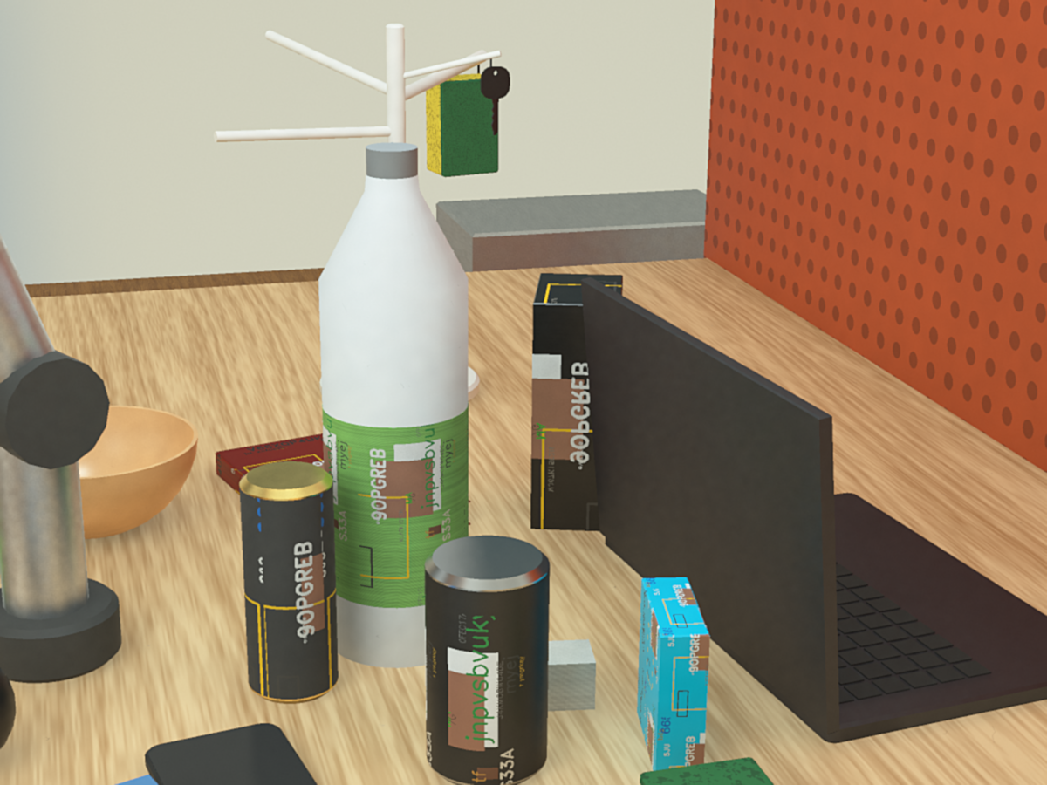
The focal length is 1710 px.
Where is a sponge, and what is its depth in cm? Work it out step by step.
Location: (460, 128)
Opposite edges: (426, 125), (490, 124)
Apparent span = √((490 - 426)² + (125 - 124)²) = 64 px
Actual span ≈ 6.0 cm
Distance from the camera = focal length · actual span / apparent span = 1710 · 6.0 / 64 = 160.3 cm
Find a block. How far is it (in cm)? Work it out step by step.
Location: (571, 675)
Opposite edges: (571, 640), (571, 709)
Apparent span = 709 - 640 = 69 px
Actual span ≈ 4.0 cm
Distance from the camera = focal length · actual span / apparent span = 1710 · 4.0 / 69 = 99.1 cm
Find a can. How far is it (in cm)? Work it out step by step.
Location: (487, 659)
Opposite edges: (425, 660), (548, 660)
Apparent span = 548 - 425 = 123 px
Actual span ≈ 6.5 cm
Distance from the camera = focal length · actual span / apparent span = 1710 · 6.5 / 123 = 90.4 cm
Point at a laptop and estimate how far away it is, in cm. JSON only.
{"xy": [765, 541], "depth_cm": 97.4}
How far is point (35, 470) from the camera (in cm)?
99.2
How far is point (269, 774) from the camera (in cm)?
90.7
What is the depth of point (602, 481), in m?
1.197
